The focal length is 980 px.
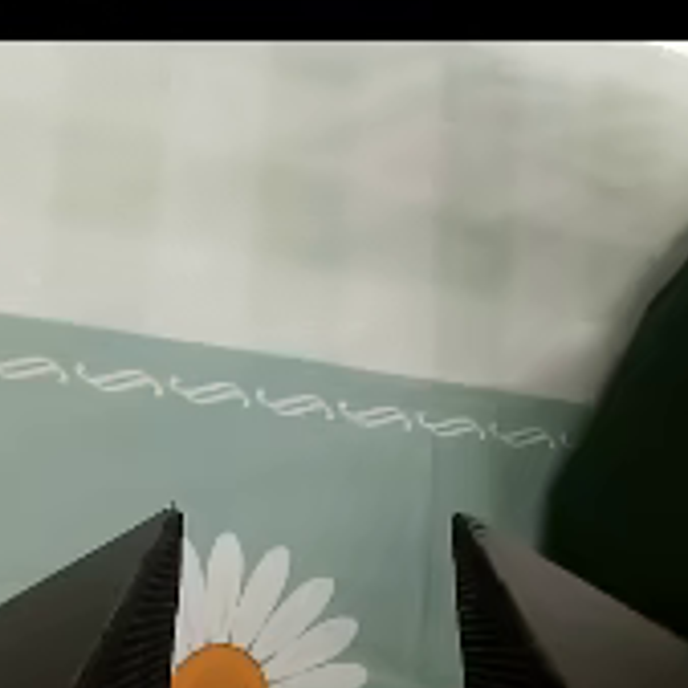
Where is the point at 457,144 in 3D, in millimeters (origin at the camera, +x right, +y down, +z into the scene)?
(50, -87, 431)

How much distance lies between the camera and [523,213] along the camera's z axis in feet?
1.437

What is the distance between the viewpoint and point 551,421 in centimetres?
42.5

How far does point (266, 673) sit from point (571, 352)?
0.192 m

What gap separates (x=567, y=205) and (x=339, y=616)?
0.691 ft

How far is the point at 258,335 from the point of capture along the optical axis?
0.383 meters

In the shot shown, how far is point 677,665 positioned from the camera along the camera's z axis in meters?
0.078

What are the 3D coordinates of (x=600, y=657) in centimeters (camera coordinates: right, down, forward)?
(2.1, 2.6, 7.9)

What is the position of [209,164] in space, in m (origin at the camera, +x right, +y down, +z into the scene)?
(-0.053, -0.070, 0.388)

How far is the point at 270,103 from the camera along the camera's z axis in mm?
402

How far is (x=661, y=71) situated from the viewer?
0.481 meters

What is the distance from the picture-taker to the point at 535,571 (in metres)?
0.099

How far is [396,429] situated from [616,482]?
9.3 cm

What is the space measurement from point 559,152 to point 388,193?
9.0 cm

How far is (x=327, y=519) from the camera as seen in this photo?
37.9cm

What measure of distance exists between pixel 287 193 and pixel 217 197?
2.9cm

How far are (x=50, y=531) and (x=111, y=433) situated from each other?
4.1 centimetres

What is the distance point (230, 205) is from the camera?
1.272ft
